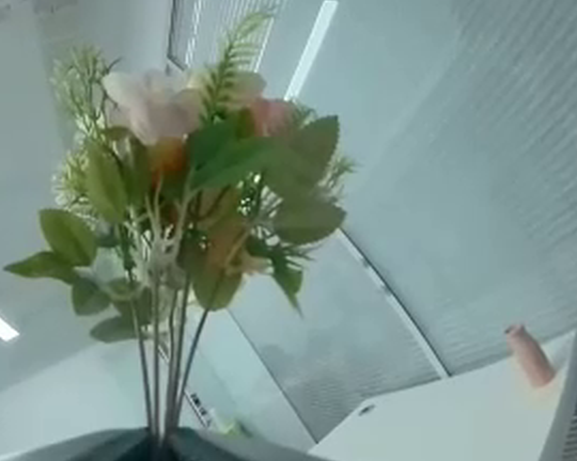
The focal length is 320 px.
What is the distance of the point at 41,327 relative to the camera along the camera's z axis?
10.705 feet

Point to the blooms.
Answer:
[182,186]

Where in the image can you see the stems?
(154,432)

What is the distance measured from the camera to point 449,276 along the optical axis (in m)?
0.862

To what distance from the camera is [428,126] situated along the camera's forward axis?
770 mm

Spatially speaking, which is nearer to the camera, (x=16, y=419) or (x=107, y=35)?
(x=107, y=35)

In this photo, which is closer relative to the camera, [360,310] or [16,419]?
[360,310]

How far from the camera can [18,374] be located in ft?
9.196

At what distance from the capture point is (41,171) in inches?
83.65

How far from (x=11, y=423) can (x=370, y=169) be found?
14.734 ft

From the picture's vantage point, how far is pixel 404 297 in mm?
987

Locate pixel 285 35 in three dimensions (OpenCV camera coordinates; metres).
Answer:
(0.024, -0.559, 0.911)

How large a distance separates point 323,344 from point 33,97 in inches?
92.09

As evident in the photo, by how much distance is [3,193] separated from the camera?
1930 millimetres

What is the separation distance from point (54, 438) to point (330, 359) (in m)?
3.643

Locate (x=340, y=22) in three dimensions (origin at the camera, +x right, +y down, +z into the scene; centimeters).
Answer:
(16.0, -50.8, 79.1)

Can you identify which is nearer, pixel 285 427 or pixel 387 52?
pixel 387 52

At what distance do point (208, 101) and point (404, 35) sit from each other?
0.763 meters

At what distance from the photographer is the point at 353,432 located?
0.982 metres
